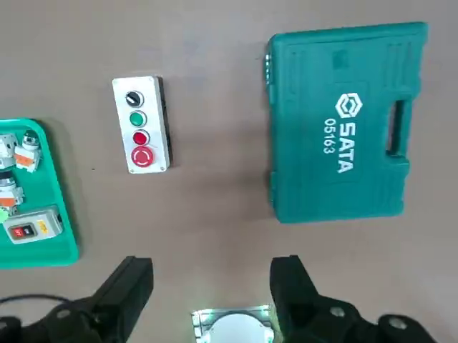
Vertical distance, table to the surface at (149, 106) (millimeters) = 68
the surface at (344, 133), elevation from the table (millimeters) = 72
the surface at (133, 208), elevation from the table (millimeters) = 0
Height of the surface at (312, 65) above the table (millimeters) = 72
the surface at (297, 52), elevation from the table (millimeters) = 71
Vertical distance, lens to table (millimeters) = 555
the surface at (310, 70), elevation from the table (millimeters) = 71
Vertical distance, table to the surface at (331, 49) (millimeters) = 71
